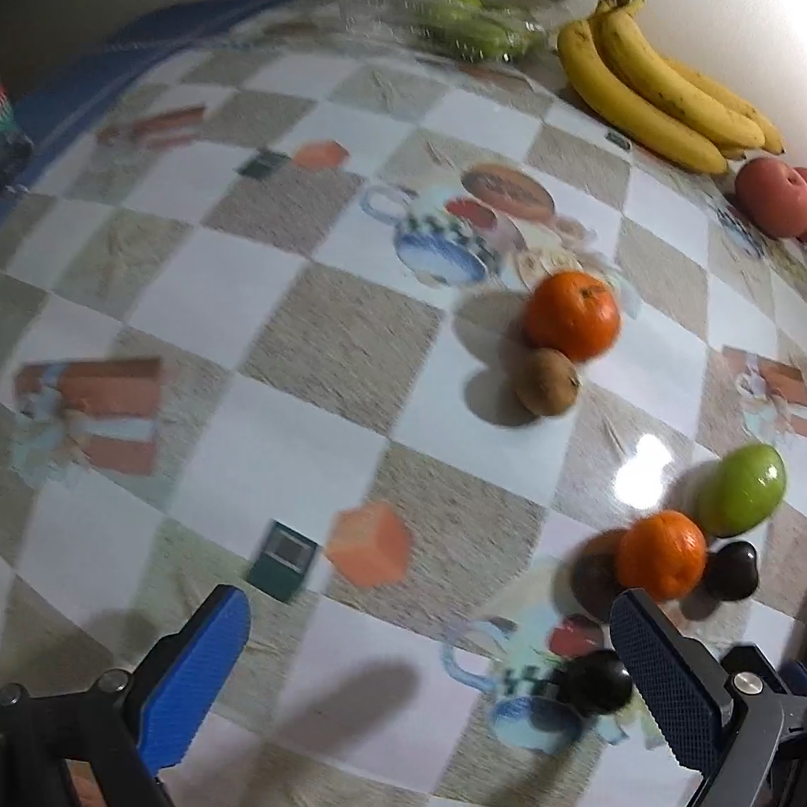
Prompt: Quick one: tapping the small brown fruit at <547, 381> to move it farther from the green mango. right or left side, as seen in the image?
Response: right

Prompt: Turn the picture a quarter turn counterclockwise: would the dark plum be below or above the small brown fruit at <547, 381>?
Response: above

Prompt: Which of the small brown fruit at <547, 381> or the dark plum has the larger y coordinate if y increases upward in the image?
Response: the small brown fruit

